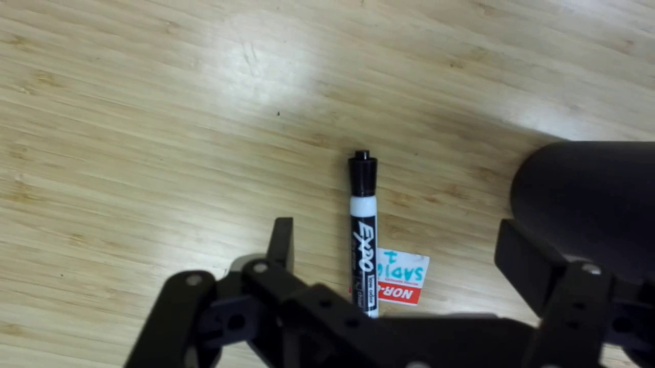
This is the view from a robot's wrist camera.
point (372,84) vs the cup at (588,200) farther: point (372,84)
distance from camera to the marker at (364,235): 23.9 centimetres
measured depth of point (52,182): 23.5 centimetres
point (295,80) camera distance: 23.3 centimetres
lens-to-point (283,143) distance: 24.1 centimetres
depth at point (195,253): 25.2 centimetres
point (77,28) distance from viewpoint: 21.8 centimetres
